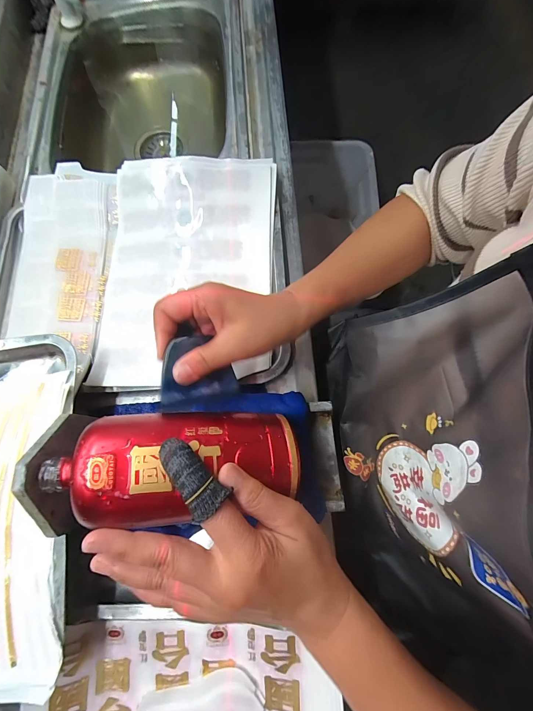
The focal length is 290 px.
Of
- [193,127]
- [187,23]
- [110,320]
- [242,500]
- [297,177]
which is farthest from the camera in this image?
[297,177]

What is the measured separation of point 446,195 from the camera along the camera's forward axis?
284 millimetres

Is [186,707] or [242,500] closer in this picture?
[242,500]

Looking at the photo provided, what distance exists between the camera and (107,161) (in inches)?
32.14

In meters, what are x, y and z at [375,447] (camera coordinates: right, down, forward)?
(0.100, 0.088, 0.279)

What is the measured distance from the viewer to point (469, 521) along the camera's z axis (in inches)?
7.15

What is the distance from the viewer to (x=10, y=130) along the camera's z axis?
50.6 cm

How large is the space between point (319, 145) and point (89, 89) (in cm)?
72.4

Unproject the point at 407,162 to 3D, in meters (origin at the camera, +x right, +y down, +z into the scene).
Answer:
(0.661, -0.915, 1.530)

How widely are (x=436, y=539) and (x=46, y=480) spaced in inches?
11.57

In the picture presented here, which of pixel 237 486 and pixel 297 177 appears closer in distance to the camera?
pixel 237 486

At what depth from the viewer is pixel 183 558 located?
16.6 cm

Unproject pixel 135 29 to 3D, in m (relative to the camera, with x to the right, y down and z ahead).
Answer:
(-0.262, -0.632, 0.592)

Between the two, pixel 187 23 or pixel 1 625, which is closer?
pixel 1 625

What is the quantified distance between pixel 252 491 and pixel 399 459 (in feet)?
0.489

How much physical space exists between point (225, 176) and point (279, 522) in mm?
411

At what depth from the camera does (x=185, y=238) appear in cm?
39.1

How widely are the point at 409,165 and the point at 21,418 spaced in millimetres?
1859

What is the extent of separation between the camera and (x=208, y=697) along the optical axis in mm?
240

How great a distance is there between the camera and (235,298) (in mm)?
233

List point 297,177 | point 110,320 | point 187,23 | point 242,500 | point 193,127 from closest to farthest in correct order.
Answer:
1. point 242,500
2. point 110,320
3. point 187,23
4. point 193,127
5. point 297,177

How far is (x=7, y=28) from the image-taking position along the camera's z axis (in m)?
0.502

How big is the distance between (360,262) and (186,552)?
0.281 meters
